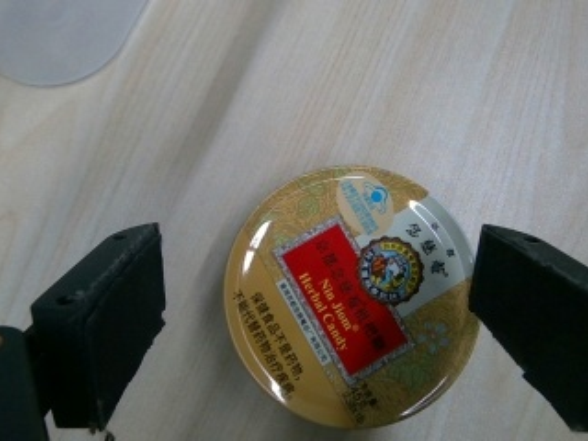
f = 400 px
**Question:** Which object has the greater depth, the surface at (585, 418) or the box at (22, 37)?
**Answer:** box at (22, 37)

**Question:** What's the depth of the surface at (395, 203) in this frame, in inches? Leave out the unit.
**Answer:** 4.5

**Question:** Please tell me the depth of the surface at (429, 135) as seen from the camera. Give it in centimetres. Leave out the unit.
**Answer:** 14.2

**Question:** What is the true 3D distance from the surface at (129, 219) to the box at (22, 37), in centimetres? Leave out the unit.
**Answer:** 7.8

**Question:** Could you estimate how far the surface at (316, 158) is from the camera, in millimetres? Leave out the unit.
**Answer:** 138

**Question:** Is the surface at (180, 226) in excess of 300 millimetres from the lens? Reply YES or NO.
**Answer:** NO

